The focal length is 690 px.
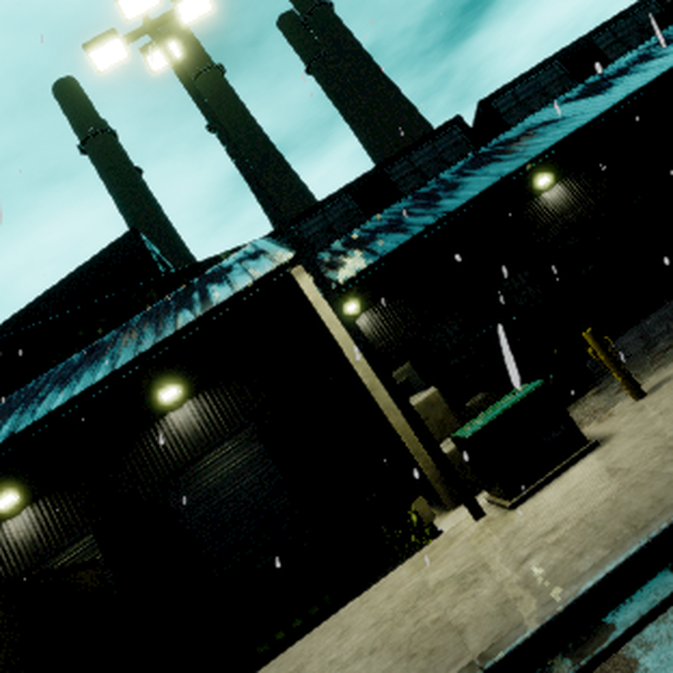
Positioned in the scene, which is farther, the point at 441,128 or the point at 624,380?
the point at 441,128

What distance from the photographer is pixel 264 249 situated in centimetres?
1773

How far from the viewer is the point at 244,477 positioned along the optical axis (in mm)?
19896

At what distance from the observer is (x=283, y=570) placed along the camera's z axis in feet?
63.6

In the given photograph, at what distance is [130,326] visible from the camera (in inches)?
734

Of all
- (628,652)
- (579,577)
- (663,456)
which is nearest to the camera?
(628,652)

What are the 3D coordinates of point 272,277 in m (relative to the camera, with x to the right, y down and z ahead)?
(-1.33, -1.30, 14.15)

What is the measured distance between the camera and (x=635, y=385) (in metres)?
10.7

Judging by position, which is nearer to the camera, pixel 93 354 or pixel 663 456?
pixel 663 456

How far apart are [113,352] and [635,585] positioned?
12773 mm

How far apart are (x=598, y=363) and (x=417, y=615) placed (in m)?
11.6

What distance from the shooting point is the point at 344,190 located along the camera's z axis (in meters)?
30.1

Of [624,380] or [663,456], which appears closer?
[663,456]

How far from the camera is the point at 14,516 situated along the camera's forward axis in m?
19.5

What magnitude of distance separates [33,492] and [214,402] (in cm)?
535

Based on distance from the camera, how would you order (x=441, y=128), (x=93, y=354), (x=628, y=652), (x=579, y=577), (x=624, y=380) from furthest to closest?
(x=441, y=128)
(x=93, y=354)
(x=624, y=380)
(x=579, y=577)
(x=628, y=652)

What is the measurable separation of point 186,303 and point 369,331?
35.1ft

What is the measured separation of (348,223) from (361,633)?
2258 cm

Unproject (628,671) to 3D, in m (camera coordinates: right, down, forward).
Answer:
(1.92, 2.14, 5.19)

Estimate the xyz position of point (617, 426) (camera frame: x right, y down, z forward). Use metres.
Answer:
(3.88, 1.12, 10.16)

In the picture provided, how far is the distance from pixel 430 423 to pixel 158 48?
355 inches

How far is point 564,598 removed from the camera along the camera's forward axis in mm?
6072

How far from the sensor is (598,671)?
17.9 ft
